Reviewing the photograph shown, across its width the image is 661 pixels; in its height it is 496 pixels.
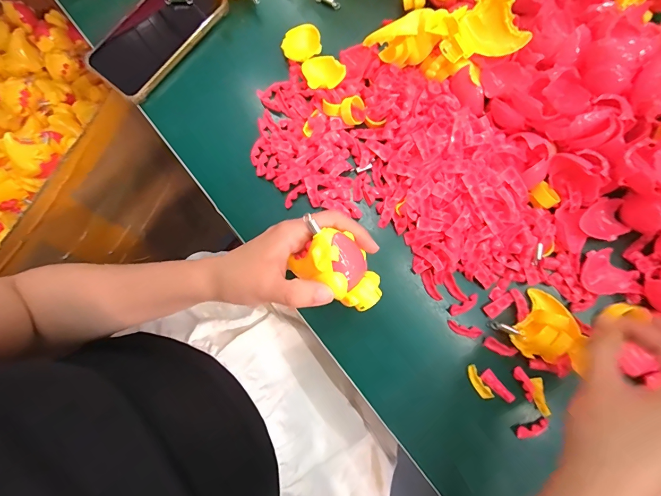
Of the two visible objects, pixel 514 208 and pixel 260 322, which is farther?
pixel 260 322

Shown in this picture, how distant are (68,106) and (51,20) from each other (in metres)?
0.18

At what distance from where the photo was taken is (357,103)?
0.33m

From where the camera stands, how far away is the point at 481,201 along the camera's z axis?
297 mm

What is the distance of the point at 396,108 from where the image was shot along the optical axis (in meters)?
0.33

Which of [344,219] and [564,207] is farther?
[564,207]

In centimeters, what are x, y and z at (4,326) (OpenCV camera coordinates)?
(-26.7, 6.5, 28.5)

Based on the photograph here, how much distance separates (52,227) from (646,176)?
0.59 metres

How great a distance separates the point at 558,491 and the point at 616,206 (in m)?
0.24

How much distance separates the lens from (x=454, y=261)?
0.30m

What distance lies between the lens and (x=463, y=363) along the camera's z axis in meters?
0.31

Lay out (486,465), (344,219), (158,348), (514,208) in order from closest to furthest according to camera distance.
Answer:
1. (344,219)
2. (514,208)
3. (486,465)
4. (158,348)

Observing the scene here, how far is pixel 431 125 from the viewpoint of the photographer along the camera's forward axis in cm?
31.0

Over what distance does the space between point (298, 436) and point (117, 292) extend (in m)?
0.23

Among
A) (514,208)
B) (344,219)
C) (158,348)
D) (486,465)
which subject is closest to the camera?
(344,219)

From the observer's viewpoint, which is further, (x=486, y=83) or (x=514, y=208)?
(x=486, y=83)

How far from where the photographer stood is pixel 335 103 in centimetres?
33.1

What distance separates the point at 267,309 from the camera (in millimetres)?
387

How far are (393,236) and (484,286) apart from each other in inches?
3.69

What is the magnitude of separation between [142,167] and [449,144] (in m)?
0.42

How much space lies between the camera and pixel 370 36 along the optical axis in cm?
30.9

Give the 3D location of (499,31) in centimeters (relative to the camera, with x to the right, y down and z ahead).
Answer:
(15.2, -19.4, 31.0)

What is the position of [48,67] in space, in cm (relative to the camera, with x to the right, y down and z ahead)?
(-48.8, -31.2, 60.1)
